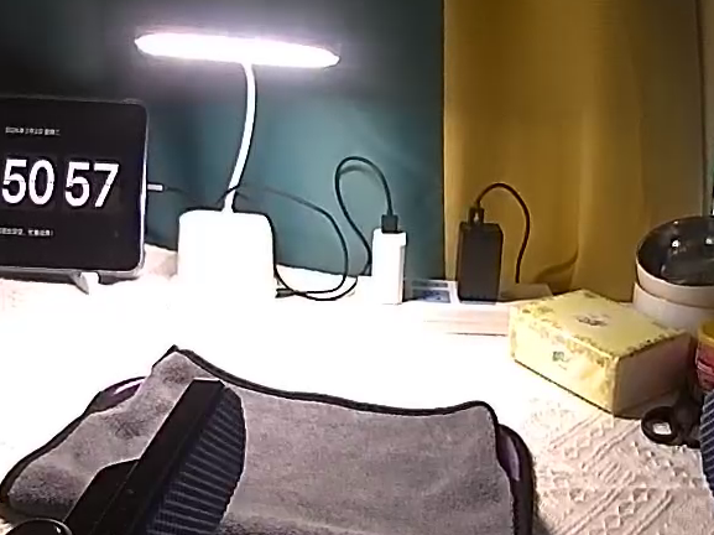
Q: Trading the positions of the desk lamp and the yellow tissue pack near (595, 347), which of them, the desk lamp or the yellow tissue pack, moves to the right?
A: The desk lamp
Q: If the box drawn around the yellow tissue pack is expanded until it covers the desk lamp too, which vertical edge of the box stays where it was, the right or left one?
A: Right
Q: If you swept your eyes up from the bottom edge of the picture, which of the desk lamp or the yellow tissue pack would you come to first?
A: The yellow tissue pack
